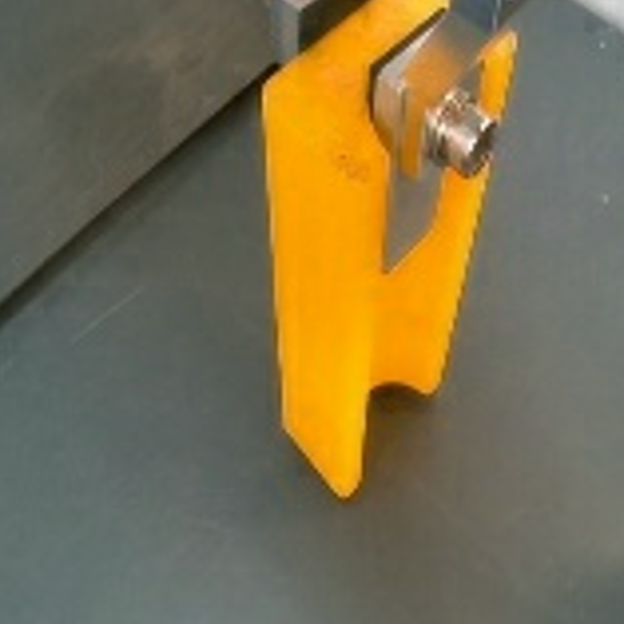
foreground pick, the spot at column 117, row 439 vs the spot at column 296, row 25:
the spot at column 296, row 25
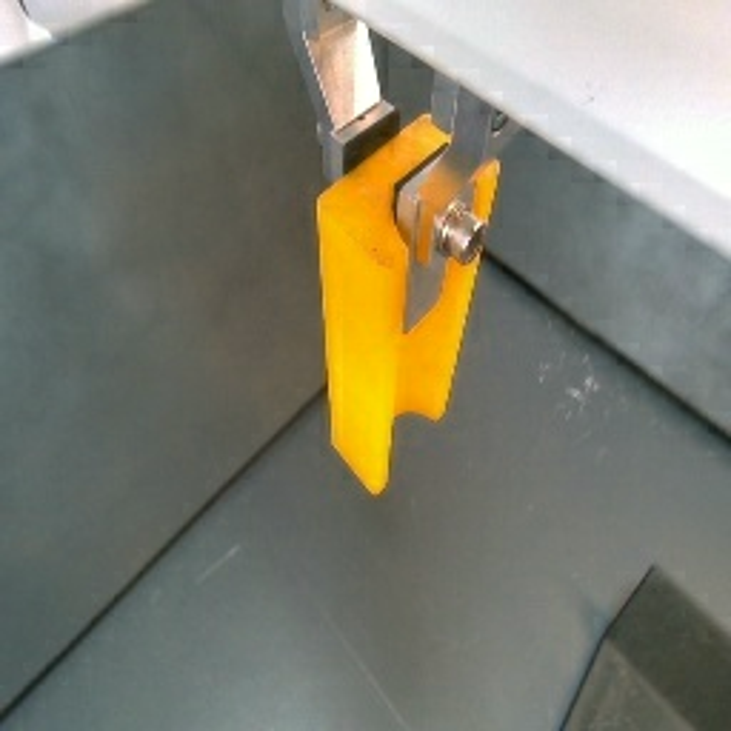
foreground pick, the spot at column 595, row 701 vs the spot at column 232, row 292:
the spot at column 595, row 701
